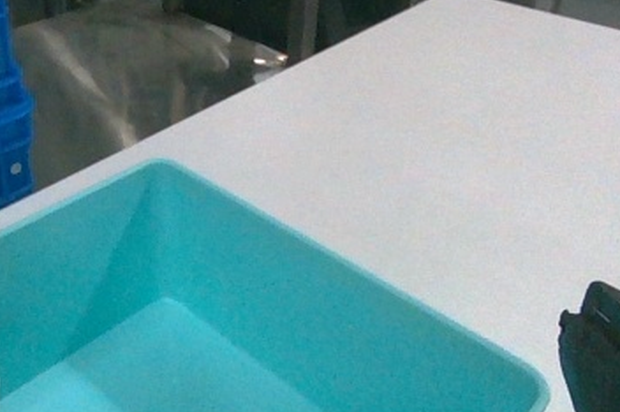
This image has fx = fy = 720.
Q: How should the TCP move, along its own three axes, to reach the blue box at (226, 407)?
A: 0.006 m left, 0.247 m down and 0.180 m forward
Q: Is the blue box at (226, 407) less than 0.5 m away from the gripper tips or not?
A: Yep
